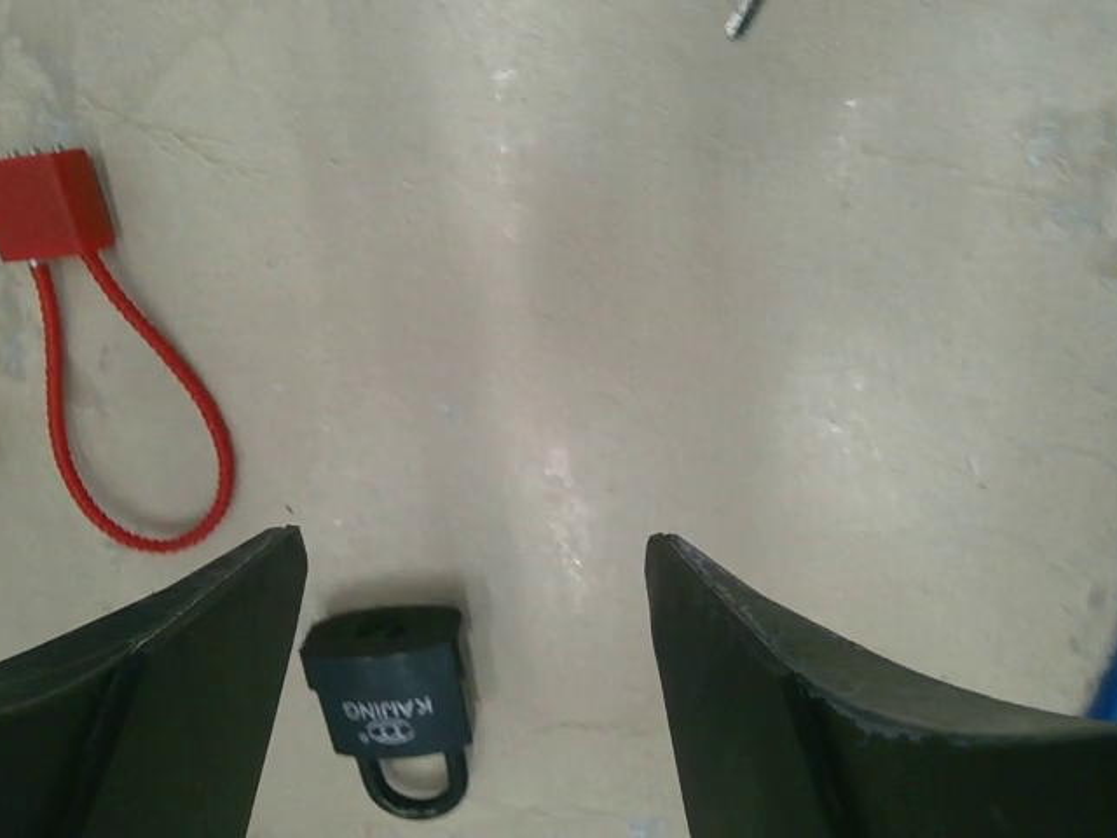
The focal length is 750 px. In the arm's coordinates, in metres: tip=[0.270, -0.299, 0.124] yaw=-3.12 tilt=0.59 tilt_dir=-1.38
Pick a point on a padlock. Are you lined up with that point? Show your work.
Padlock: at (379, 653)
Going straight down, the gripper lands at: (523, 413)
Offset right in the picture: about -0.046 m
Offset up in the picture: about -0.079 m
Picture right, in the arm's axes = (cos(yaw), sin(yaw)) = (cos(-3.12), sin(-3.12)) = (-1.000, -0.022)
Picture up, in the arm's axes = (-sin(yaw), cos(yaw)) = (0.022, -1.000)
Move = offset right * picture right + offset up * picture up = -0.046 * (-1.000, -0.022) + (-0.079) * (0.022, -1.000) = (0.044, 0.080) m
Target = tip + move = (0.270, -0.299) + (0.044, 0.080) = (0.314, -0.219) m
Length of the move = sqrt(0.044^2 + 0.080^2) = 0.091 m
Lined up (within 0.02 m)? 0.091 >= 0.02, so no
